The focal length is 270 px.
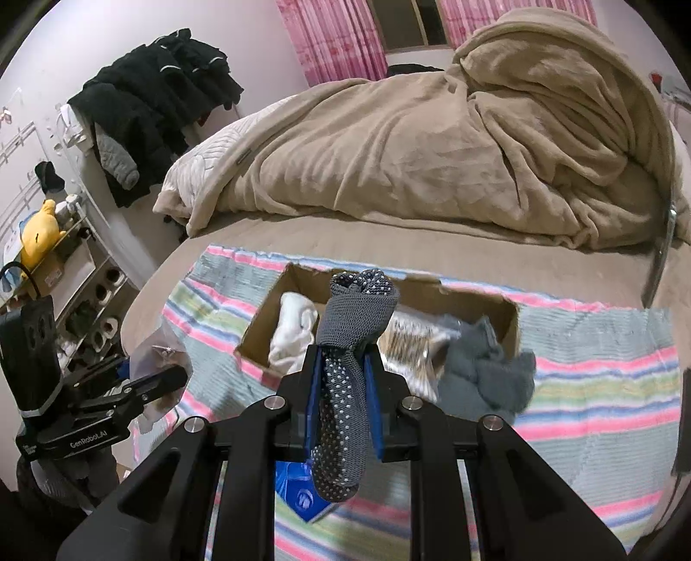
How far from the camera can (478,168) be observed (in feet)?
1.12

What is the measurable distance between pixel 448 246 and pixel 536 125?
0.26 m

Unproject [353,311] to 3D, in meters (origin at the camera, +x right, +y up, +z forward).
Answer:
(0.005, -0.012, 0.112)

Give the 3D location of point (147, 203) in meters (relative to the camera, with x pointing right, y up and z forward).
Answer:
(-1.280, 0.524, 1.353)

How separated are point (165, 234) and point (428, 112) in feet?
5.91

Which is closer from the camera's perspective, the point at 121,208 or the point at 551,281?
the point at 551,281

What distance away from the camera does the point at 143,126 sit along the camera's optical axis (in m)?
0.83

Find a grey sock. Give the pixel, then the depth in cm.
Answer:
[487, 370], 17.3 cm

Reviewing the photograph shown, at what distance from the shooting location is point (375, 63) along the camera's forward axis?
189.9cm

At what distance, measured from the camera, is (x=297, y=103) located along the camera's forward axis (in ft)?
1.81

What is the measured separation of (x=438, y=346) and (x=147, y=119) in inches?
58.02

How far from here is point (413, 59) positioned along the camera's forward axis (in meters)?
1.82

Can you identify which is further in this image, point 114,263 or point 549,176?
point 114,263

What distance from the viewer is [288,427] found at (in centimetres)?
7.2

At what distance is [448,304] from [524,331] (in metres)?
0.11

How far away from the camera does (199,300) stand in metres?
0.42

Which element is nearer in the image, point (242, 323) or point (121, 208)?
point (242, 323)

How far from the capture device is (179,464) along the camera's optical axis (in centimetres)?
4.6
